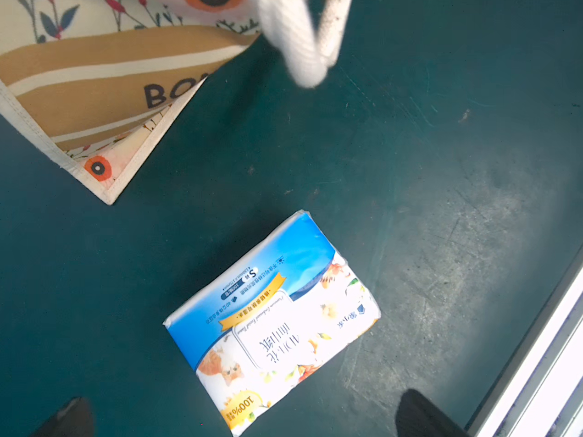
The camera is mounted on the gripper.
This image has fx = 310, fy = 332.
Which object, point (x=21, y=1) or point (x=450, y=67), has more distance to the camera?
point (x=450, y=67)

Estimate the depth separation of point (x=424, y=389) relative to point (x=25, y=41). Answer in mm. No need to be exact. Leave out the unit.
157

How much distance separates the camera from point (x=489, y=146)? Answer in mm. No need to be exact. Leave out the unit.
294

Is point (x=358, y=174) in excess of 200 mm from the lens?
Yes.

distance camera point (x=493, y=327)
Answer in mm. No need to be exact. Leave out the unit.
283

